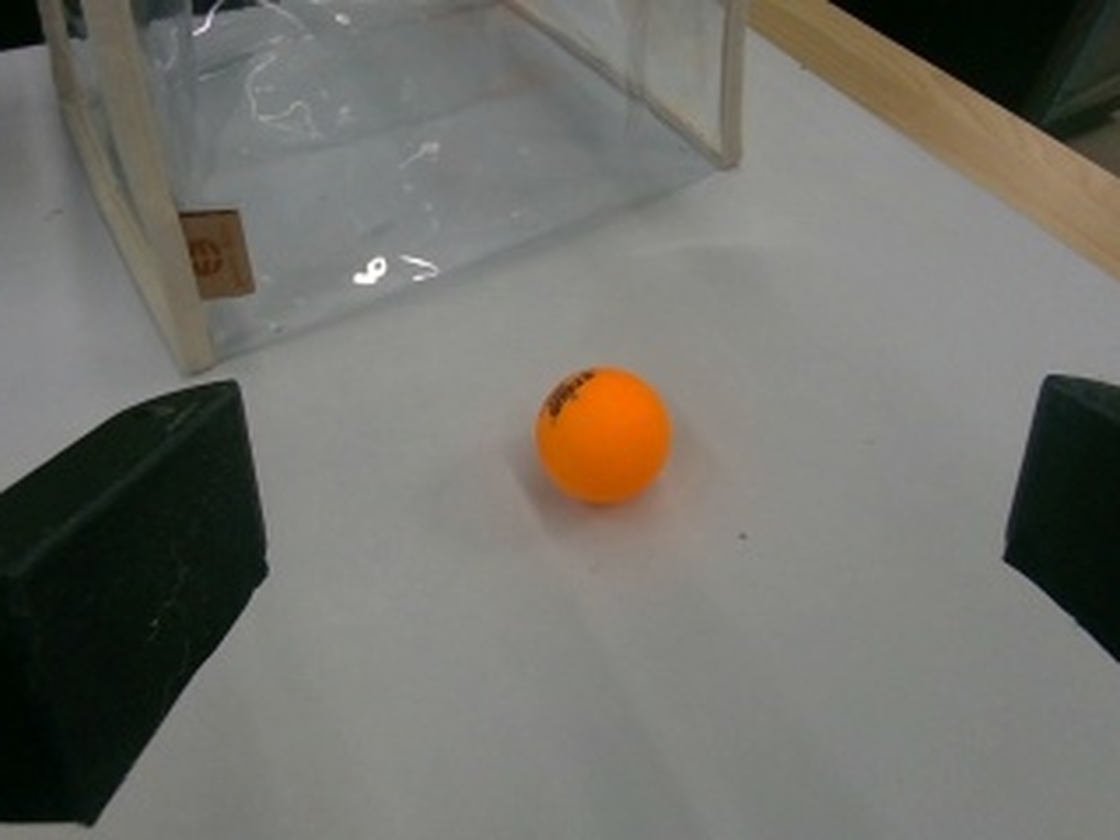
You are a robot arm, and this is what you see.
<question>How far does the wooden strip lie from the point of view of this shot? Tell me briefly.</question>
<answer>The distance between the lens and the wooden strip is 37.0 cm.</answer>
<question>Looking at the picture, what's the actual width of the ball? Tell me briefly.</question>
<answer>The ball measures 3.8 cm across.</answer>
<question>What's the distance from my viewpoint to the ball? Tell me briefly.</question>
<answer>The distance from the camera to the ball is 21.3 cm.</answer>
